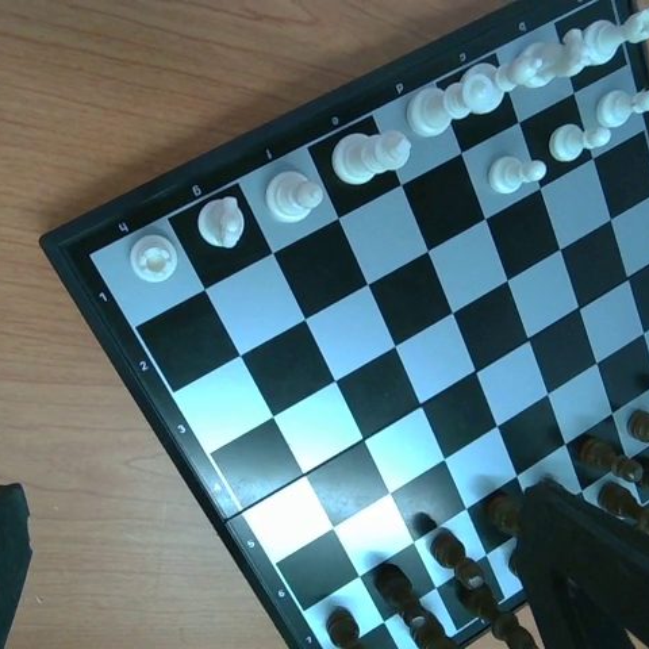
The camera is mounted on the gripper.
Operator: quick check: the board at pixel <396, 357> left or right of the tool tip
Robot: right
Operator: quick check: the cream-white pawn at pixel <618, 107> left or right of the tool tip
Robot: right
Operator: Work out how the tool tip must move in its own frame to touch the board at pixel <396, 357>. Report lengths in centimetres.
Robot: 5.6cm right, 4.2cm down and 13.9cm forward
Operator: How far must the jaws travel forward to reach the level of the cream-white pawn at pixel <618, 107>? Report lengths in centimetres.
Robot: ~18.2cm
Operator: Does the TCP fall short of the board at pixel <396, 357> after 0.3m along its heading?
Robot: no
